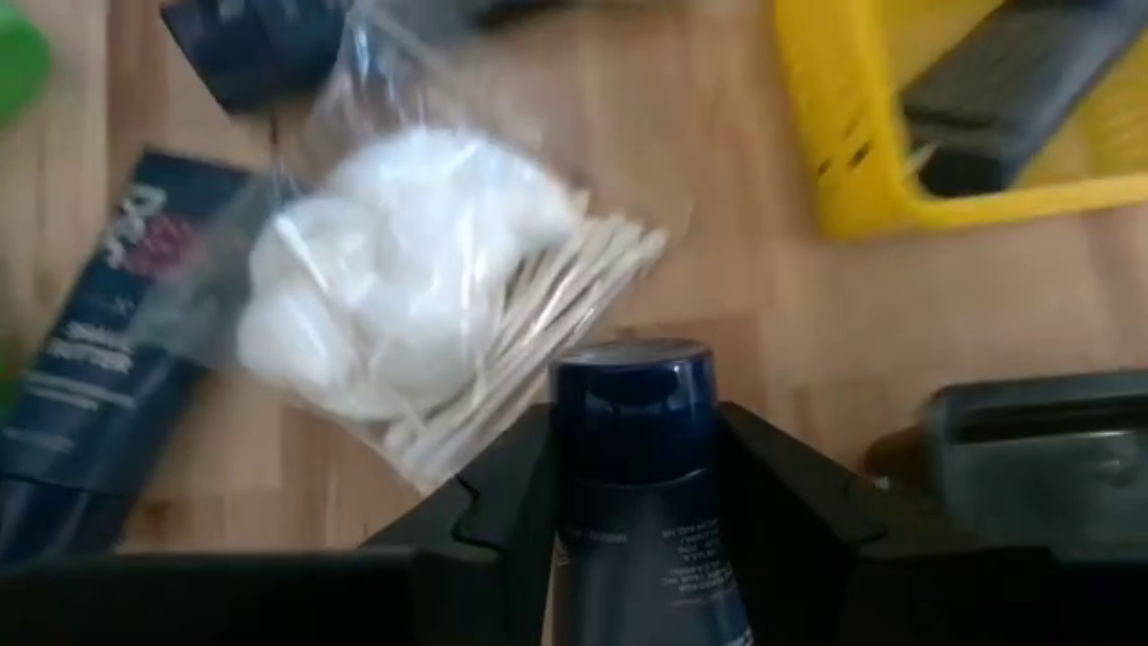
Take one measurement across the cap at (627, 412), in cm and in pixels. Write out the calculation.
Real size: about 2.6 cm
Edge pixels: (551, 419), (715, 406)
Size in pixels = sqrt((715 - 551)^2 + (419 - 406)^2) = 165 px
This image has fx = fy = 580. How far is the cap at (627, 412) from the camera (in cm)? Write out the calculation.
Distance from the camera = focal length * real size / size in pixels = 580 * 2.6 / 165 = 9.1 cm
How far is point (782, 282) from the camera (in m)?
0.154
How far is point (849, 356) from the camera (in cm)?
15.1
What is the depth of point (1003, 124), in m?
0.126
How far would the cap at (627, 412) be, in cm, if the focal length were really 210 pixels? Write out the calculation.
Distance from the camera = focal length * real size / size in pixels = 210 * 2.6 / 165 = 3.3 cm
